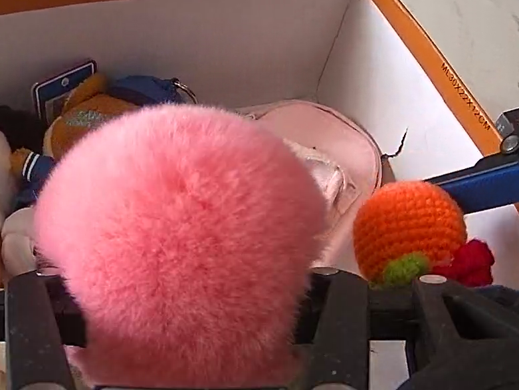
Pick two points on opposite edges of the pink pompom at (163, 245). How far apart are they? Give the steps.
Actual span ≈ 6.7 cm
Edge pixels: (37, 243), (321, 249)
Apparent span = √((321 - 37)² + (249 - 243)²) = 284 px
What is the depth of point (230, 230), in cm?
10.0
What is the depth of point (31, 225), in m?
0.19
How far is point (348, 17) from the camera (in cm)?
28.0
